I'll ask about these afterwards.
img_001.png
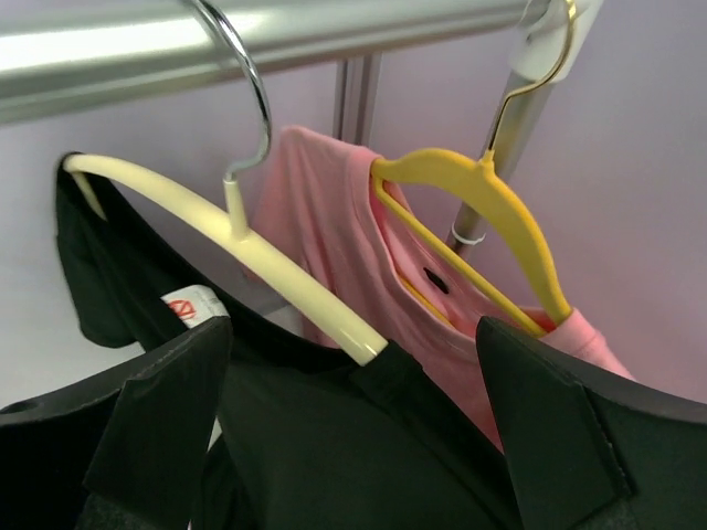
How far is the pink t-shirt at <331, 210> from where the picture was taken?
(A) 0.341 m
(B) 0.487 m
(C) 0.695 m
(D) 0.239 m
(A) 0.341 m
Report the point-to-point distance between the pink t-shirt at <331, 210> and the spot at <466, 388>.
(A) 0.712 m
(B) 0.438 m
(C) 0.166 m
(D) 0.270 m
(C) 0.166 m
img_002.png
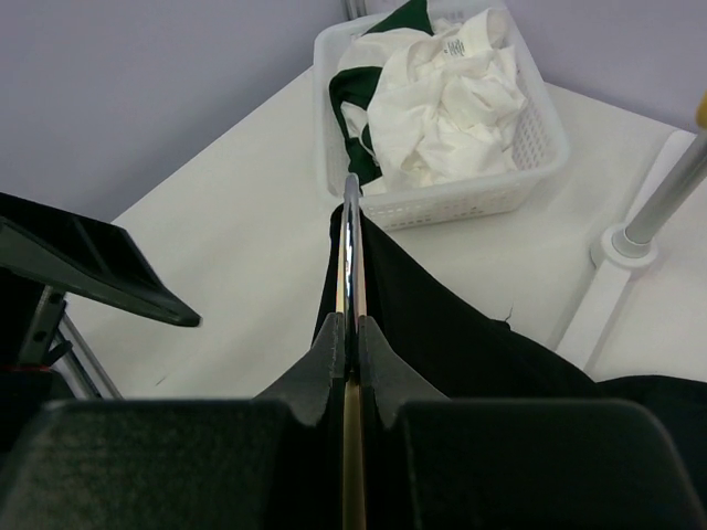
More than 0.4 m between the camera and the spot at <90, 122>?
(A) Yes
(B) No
(A) Yes
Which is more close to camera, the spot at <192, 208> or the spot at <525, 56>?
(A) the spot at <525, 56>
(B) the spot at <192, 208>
(A) the spot at <525, 56>
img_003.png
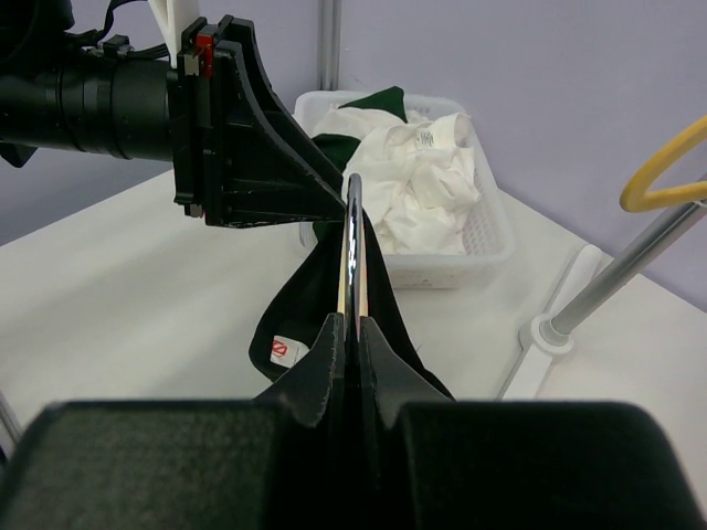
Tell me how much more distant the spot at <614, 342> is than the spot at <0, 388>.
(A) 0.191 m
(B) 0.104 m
(B) 0.104 m
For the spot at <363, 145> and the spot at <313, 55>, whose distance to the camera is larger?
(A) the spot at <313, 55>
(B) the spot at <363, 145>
(A) the spot at <313, 55>
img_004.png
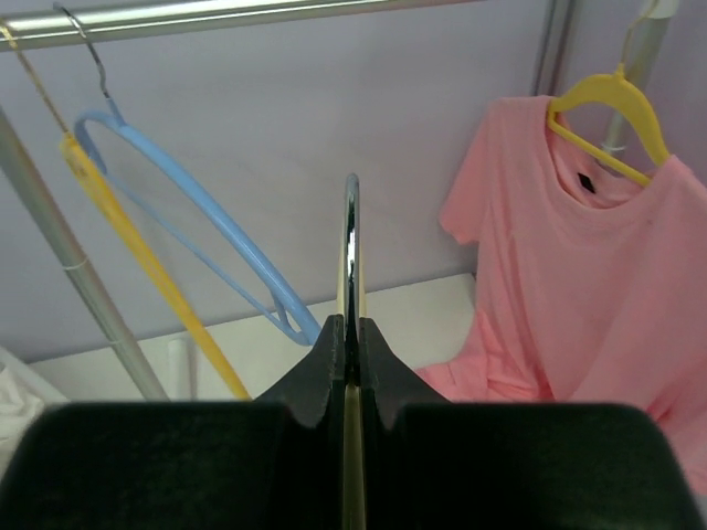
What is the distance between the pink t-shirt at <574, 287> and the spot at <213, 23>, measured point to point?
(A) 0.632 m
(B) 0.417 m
(B) 0.417 m
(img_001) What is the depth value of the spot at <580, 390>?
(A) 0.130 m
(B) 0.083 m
(B) 0.083 m
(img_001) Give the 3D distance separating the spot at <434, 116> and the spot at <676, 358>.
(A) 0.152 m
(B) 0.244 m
(B) 0.244 m
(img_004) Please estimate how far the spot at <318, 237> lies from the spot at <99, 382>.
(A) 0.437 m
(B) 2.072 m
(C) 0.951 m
(A) 0.437 m
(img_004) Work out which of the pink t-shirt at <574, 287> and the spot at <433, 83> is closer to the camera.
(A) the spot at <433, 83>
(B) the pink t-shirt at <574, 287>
(B) the pink t-shirt at <574, 287>
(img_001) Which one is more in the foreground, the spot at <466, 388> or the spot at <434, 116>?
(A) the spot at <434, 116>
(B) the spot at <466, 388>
(B) the spot at <466, 388>
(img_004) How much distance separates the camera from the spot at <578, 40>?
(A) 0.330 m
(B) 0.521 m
(B) 0.521 m
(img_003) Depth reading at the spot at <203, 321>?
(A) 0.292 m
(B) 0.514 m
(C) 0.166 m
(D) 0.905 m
(B) 0.514 m
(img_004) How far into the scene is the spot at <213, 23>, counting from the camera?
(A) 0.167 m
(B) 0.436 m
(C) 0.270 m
(C) 0.270 m
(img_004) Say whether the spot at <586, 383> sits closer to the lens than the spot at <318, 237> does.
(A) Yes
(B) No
(A) Yes
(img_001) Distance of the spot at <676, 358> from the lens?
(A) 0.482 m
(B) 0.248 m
(B) 0.248 m
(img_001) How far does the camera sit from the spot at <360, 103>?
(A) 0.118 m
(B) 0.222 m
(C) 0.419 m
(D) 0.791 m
(C) 0.419 m
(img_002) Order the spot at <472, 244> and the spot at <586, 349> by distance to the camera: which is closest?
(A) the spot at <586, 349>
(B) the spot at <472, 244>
(A) the spot at <586, 349>
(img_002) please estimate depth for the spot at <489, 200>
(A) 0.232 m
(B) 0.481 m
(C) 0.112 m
(B) 0.481 m
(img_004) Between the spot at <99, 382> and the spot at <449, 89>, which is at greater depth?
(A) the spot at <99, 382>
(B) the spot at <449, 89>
(A) the spot at <99, 382>
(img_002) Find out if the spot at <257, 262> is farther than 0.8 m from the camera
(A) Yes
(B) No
(B) No
